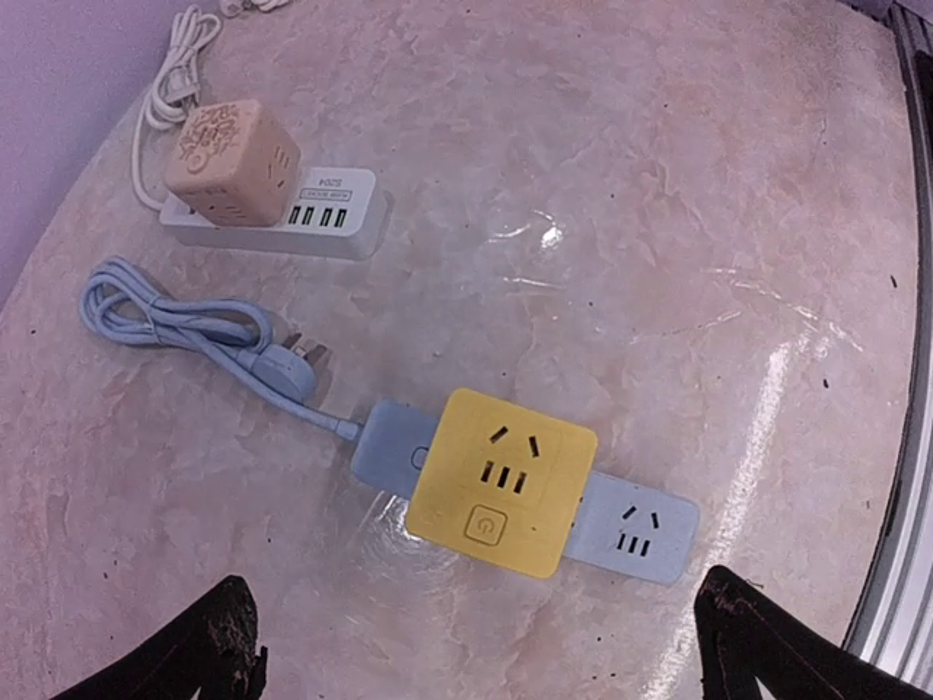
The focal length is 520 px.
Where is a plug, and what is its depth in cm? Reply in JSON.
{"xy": [500, 487], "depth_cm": 18.3}
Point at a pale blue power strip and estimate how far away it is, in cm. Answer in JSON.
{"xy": [633, 531], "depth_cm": 22.7}
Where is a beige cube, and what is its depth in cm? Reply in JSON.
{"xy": [231, 168], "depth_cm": 23.7}
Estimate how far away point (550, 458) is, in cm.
18.5
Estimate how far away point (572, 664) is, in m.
0.23
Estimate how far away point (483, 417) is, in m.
0.19
